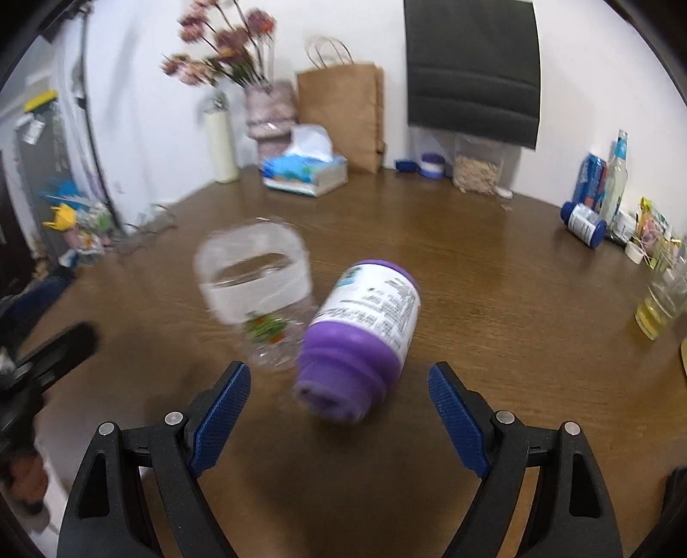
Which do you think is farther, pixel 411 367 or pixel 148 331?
pixel 148 331

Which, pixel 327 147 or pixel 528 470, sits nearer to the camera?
pixel 528 470

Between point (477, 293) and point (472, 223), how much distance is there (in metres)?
0.169

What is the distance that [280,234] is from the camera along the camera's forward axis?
0.168 m

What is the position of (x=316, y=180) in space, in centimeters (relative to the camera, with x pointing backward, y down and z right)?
(-43.2, -19.3, -4.0)

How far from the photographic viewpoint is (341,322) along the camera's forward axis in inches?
5.64

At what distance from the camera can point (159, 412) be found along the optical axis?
0.515 ft

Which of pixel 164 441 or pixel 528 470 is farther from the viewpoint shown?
pixel 528 470

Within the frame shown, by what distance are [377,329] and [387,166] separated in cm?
57.4

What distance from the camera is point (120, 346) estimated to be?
20.4cm

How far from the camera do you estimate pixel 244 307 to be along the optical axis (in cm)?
13.5

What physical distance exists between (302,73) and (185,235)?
1.576 feet

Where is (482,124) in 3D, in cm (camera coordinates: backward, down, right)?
(-35.2, -30.1, 25.7)

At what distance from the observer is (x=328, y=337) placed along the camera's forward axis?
14.0 cm

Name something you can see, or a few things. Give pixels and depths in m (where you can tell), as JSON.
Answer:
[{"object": "purple cup", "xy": [361, 339], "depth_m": 0.138}, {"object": "clear plastic jar", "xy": [258, 296]}]

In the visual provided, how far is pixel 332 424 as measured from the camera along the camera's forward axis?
0.158m

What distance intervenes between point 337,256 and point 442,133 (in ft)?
1.491

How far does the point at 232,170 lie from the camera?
57.9cm
